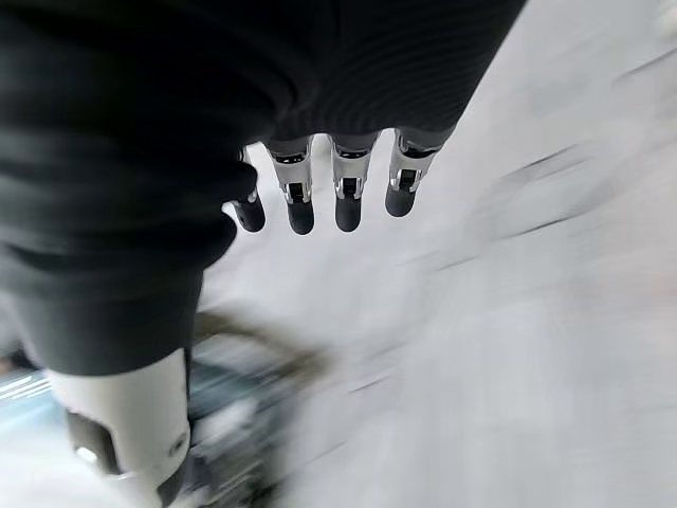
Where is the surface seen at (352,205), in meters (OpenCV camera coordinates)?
(0.013, -0.029, 0.149)

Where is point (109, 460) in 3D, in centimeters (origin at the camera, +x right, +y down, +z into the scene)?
(-4.3, 3.8, 6.7)

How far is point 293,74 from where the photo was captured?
5.0 cm

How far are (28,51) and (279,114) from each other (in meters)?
0.03

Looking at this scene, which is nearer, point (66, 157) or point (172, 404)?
point (66, 157)

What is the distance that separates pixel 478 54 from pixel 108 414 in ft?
0.29

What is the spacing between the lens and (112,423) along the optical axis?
6.3 centimetres

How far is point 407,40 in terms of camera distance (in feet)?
0.18

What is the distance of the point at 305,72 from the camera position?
5.4cm

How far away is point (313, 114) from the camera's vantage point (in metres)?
0.07

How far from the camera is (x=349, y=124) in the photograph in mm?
81

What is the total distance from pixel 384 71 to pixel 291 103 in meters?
0.02

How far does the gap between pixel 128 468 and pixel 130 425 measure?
0.01m

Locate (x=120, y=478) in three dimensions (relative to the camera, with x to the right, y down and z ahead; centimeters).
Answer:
(-4.3, 4.4, 7.1)

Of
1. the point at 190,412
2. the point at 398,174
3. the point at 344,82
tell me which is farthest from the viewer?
the point at 190,412

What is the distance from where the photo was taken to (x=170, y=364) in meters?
0.06

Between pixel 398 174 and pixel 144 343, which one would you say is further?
pixel 398 174

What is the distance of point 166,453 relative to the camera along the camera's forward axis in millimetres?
75

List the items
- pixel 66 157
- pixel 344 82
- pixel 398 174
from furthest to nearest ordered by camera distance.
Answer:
1. pixel 398 174
2. pixel 344 82
3. pixel 66 157

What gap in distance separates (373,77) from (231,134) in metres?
0.03

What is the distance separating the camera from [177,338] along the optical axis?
6.2 cm

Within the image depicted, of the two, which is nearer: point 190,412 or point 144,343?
point 144,343

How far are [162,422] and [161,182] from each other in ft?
0.17
